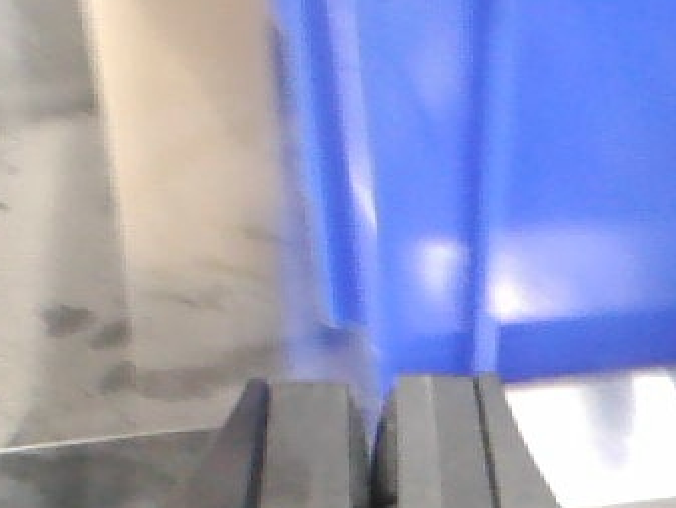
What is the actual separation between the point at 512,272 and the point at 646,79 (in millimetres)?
58

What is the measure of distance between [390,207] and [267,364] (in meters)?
0.081

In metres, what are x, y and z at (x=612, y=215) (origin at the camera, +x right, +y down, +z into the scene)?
(0.066, -0.009, 0.237)

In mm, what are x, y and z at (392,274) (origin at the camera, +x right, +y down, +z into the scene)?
(13, 5, 244)

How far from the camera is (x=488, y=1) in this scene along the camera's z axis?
198mm

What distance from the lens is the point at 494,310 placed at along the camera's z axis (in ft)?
0.810

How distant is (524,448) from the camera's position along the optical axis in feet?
0.324

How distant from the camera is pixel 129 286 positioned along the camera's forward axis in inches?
12.74

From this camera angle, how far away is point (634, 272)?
24.9cm

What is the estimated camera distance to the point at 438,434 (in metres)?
0.102

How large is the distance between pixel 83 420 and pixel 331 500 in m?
0.199

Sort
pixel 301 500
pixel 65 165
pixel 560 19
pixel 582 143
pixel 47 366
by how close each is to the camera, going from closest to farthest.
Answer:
pixel 301 500 → pixel 560 19 → pixel 582 143 → pixel 47 366 → pixel 65 165

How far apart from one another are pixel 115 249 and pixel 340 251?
0.365 ft

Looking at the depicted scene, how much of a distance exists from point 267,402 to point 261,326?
0.199 metres

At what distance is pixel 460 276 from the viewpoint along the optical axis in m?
0.245

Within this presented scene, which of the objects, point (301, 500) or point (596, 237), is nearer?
point (301, 500)

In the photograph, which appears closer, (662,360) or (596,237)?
(596,237)

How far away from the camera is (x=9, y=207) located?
36.2 cm

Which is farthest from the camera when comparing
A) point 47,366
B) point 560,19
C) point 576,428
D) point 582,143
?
point 47,366

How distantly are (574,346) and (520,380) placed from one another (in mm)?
17

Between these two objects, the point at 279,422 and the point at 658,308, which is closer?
the point at 279,422

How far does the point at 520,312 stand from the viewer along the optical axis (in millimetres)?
252

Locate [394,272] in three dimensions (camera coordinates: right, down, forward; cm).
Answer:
(1.4, 0.4, 24.4)
